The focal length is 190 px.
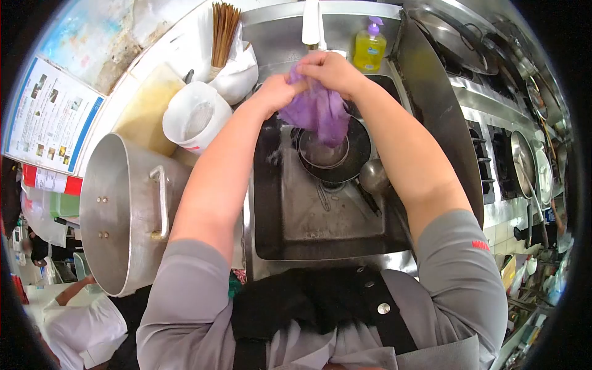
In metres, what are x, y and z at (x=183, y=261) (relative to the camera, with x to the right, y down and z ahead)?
(-0.121, 0.082, 0.181)

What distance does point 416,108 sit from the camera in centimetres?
39.4

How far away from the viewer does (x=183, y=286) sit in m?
0.17

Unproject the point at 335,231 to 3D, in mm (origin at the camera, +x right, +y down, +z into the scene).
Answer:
(181, 162, 712)

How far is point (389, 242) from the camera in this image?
2.130 feet

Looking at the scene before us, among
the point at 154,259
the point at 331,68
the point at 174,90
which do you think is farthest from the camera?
the point at 174,90

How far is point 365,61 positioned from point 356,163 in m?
0.37

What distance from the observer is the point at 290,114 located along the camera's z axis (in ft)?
1.34

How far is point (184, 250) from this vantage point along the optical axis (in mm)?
189

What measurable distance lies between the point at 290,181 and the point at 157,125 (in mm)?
531

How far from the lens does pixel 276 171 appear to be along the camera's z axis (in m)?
0.74

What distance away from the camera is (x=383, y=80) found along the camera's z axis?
467 mm

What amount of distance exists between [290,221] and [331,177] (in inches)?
9.33

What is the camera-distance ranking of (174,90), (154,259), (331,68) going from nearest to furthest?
1. (154,259)
2. (331,68)
3. (174,90)

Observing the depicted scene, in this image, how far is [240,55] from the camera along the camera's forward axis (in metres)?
0.36

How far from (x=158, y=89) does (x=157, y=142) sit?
163 mm

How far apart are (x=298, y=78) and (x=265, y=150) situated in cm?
44.9

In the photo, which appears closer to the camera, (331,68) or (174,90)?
(331,68)

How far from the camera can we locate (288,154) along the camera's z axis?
2.516ft

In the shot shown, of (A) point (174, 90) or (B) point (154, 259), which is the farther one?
(A) point (174, 90)

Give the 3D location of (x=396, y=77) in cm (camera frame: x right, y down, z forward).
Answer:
(33.1, -34.4, 44.1)

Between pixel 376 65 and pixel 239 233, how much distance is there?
0.62 m
